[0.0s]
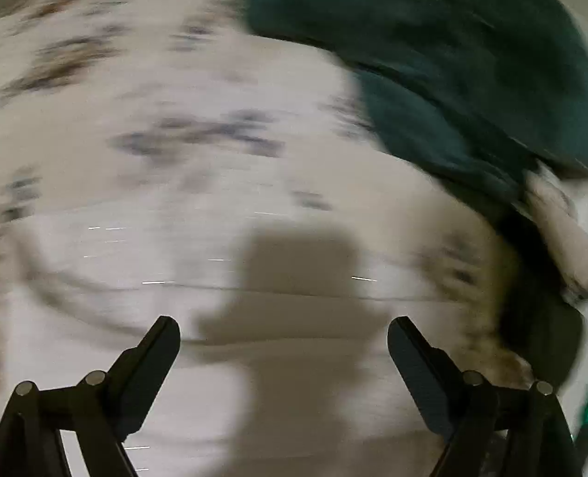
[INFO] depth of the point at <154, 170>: 26.2 cm
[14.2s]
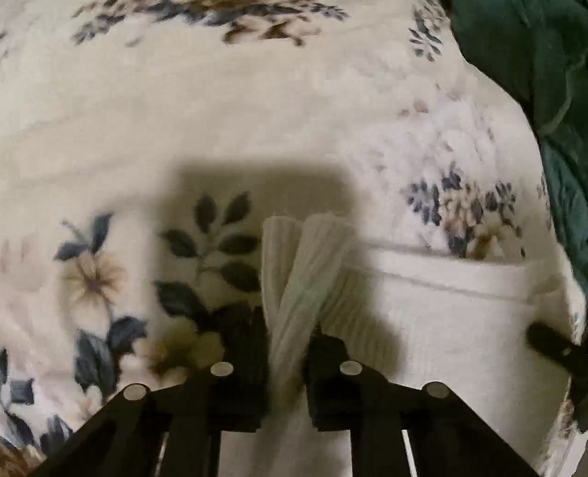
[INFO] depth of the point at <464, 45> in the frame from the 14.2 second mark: 27.0 cm
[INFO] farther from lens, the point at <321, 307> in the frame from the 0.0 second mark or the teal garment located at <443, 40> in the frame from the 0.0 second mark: the teal garment located at <443, 40> in the frame from the 0.0 second mark
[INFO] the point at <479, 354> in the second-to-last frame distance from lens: 30.2 cm
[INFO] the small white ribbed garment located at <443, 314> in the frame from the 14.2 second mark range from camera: 17.0 cm
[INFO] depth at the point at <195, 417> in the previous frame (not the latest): 20.0 cm
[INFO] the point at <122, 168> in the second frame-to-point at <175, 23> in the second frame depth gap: 2.5 cm
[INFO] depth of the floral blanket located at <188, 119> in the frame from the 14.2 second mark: 14.8 cm
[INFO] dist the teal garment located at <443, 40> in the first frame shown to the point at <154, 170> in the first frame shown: 51.4 cm
